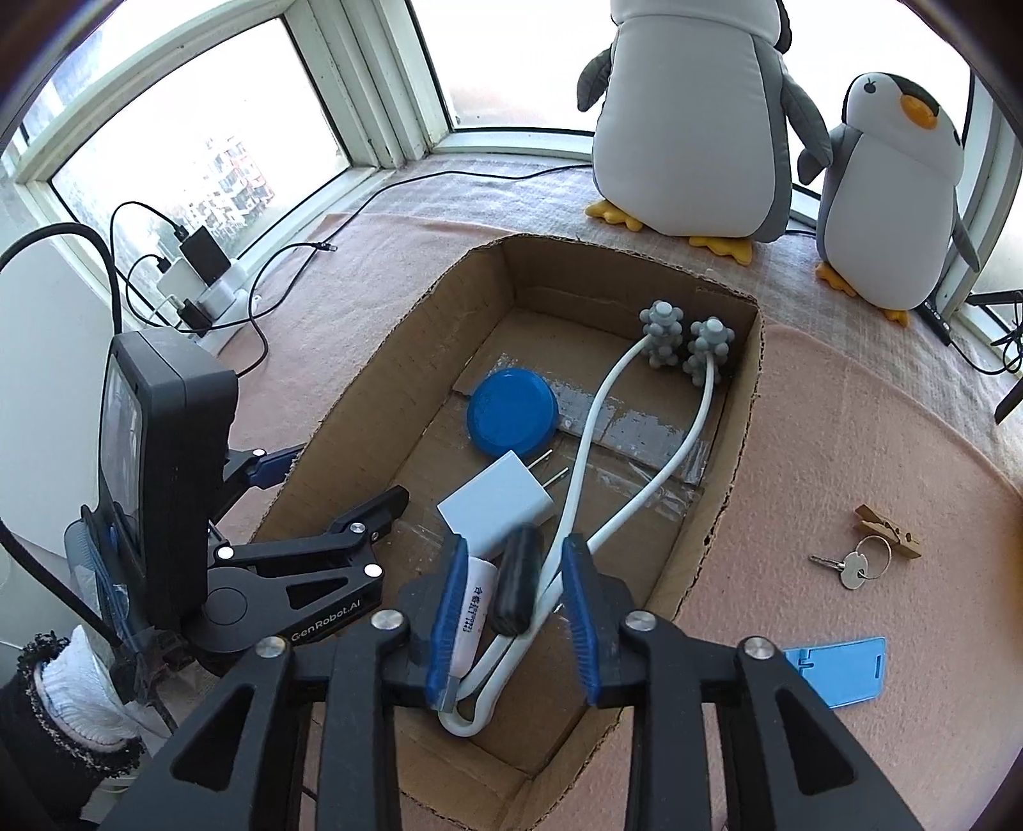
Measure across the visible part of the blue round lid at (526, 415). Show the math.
Physical size ~ 5.2 cm
Edges: (466, 407), (559, 420)
Apparent size = sqrt((559 - 466)**2 + (420 - 407)**2) = 94 px
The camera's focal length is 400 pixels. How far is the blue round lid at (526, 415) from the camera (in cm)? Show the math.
Distance from the camera = focal length * physical size / apparent size = 400 * 5.2 / 94 = 22.1 cm
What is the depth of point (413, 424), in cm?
22.6
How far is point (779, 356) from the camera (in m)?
0.214
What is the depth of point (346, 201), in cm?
43.2
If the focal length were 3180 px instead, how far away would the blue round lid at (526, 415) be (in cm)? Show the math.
Distance from the camera = focal length * physical size / apparent size = 3180 * 5.2 / 94 = 175.9 cm
